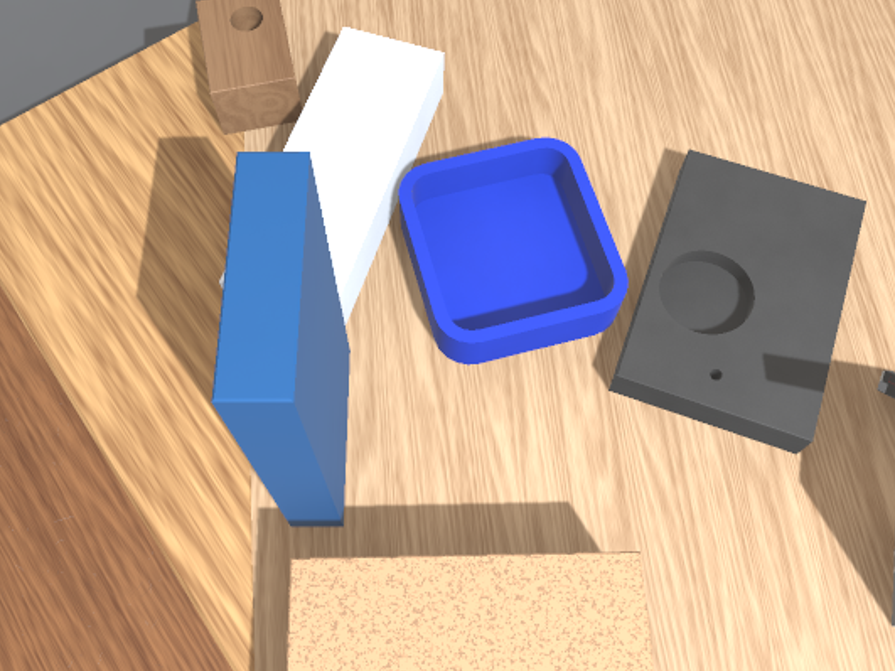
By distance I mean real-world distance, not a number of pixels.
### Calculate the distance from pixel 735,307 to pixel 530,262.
About 10.0cm

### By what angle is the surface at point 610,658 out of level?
About 0 deg

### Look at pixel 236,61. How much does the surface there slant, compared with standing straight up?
About 90 deg

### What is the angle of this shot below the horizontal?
About 65 deg

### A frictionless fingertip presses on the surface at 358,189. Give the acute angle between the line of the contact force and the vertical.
About 0 deg

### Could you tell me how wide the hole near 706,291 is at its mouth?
About 4.4cm

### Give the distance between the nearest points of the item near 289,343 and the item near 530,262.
About 4.1cm

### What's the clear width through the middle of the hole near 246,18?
About 1.7cm

